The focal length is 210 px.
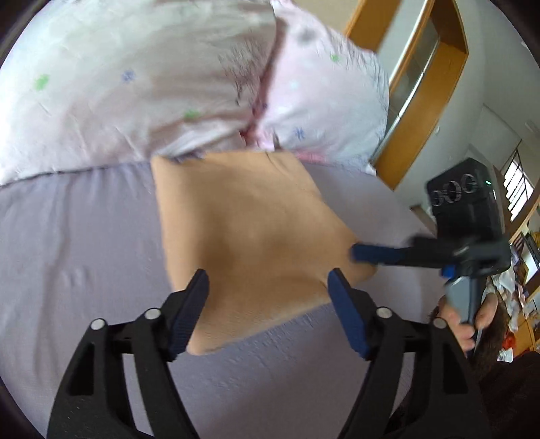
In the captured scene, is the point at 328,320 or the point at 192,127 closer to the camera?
the point at 328,320

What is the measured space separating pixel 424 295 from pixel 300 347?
0.281 m

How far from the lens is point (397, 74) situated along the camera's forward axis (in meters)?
0.595

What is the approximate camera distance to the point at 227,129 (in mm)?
327

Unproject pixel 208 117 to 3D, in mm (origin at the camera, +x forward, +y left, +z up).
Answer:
(295, 98, 166)

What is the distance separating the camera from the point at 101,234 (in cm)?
15.9

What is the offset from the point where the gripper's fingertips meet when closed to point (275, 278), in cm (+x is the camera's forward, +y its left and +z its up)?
(4.6, -0.6, -1.6)

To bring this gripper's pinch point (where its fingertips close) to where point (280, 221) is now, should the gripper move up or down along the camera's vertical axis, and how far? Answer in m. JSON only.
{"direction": "up", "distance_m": 0.033}

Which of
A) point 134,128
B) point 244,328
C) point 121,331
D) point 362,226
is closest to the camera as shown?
point 121,331

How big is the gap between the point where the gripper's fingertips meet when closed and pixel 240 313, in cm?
4.2

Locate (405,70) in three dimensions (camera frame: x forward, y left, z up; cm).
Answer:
(58.8, -60.6, 66.6)

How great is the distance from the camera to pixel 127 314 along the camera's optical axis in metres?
0.124

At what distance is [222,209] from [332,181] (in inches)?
13.55

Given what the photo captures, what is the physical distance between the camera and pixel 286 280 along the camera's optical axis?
179 mm

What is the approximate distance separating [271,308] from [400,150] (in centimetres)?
197.0

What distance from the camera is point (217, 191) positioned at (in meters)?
0.215

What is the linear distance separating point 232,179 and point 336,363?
9.21 inches

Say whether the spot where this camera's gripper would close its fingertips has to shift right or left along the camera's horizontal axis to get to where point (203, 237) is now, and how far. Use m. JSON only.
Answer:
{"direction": "left", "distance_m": 0.055}

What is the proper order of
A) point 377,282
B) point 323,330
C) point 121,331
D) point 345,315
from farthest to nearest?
point 377,282
point 323,330
point 345,315
point 121,331

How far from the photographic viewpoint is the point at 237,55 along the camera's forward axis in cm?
26.1

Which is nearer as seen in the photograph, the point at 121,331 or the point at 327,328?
the point at 121,331

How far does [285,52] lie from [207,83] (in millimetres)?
206

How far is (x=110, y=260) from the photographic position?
147 mm

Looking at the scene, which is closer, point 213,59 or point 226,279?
point 226,279

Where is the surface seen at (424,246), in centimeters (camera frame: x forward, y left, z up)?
(12.1, -11.5, -1.9)

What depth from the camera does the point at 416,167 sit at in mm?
1538

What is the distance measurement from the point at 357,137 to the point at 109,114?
55.3cm
